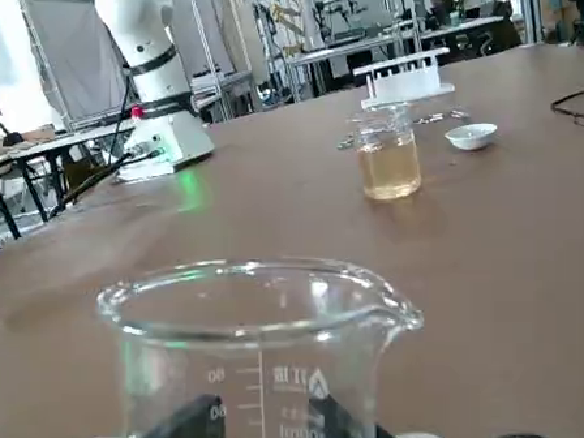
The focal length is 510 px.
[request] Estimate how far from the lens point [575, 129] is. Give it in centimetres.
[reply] 66
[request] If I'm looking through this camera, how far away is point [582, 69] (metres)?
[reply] 1.02
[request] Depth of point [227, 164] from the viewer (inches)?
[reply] 41
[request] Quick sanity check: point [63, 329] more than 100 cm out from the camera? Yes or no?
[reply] no
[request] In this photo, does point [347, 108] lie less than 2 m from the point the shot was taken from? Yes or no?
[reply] yes
